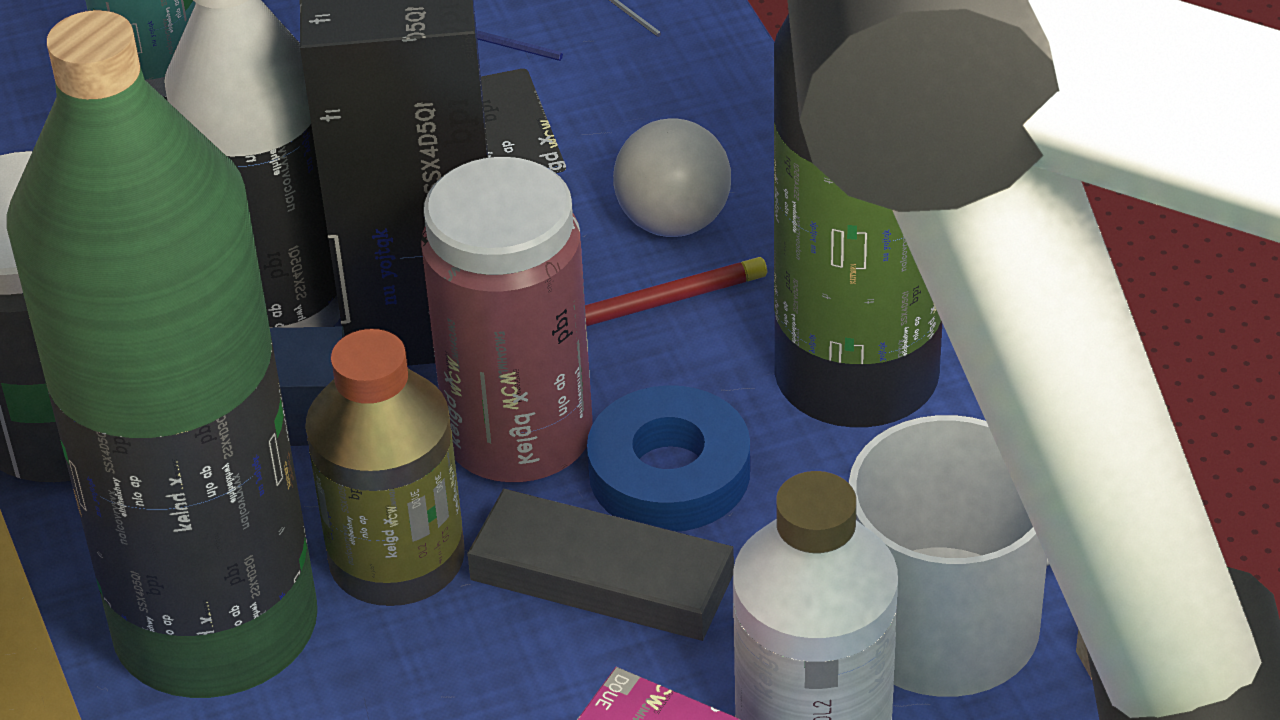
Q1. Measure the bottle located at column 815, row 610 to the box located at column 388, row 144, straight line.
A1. about 30.1 centimeters

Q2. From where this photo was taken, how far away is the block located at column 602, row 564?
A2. about 118.5 centimeters

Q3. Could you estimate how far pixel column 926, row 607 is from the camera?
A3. about 111.7 centimeters

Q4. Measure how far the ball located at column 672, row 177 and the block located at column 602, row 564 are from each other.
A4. about 22.2 centimeters

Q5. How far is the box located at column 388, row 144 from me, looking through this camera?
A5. about 121.1 centimeters

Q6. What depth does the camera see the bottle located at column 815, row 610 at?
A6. about 105.2 centimeters

